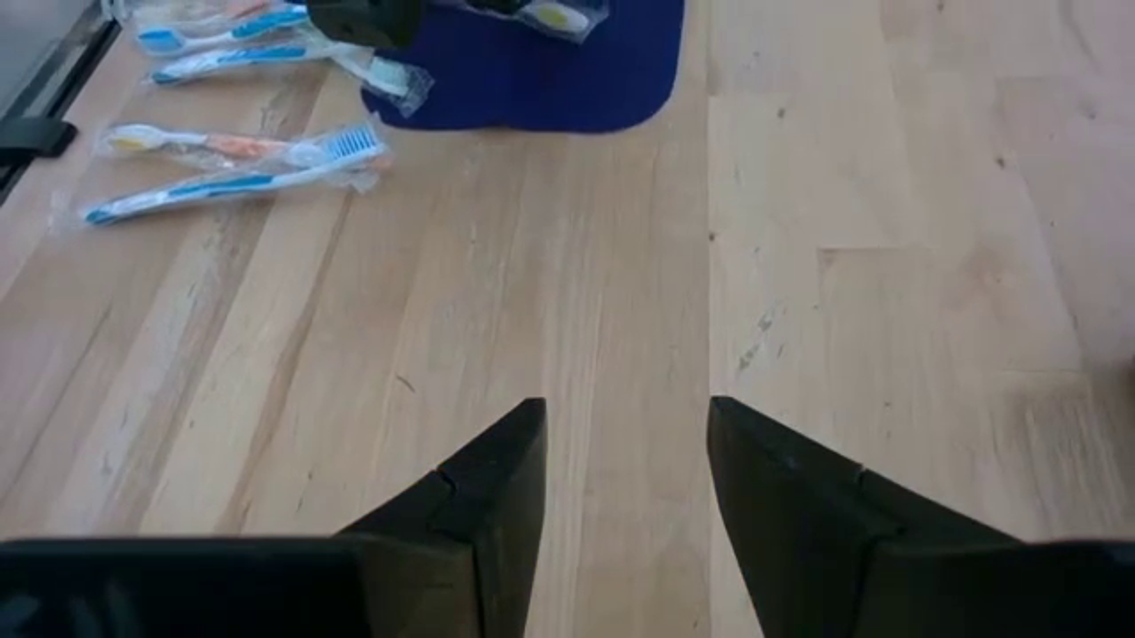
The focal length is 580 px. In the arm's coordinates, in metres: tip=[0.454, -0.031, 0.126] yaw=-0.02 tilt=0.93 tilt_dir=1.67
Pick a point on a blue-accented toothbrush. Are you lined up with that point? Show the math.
Blue-accented toothbrush: pixel (164, 41)
Going straight down, the gripper lands at: (646, 546)
Gap right in the image ≈ -0.296 m
Gap up in the image ≈ 0.314 m
Image right, in the arm's axes = (cos(yaw), sin(yaw)) = (cos(-0.02), sin(-0.02)) = (1.000, -0.020)
Image up, in the arm's axes = (-sin(yaw), cos(yaw)) = (0.020, 1.000)
Move = gap right * image right + gap up * image up = -0.296 * (1.000, -0.020) + 0.314 * (0.020, 1.000) = (-0.290, 0.320) m
New position = tip + move = (0.454, -0.031) + (-0.290, 0.320) = (0.164, 0.289) m
Distance to move = sqrt((-0.290)^2 + 0.320^2) = 0.432 m
Lined up (within 0.02 m)? 0.432 >= 0.02, so no
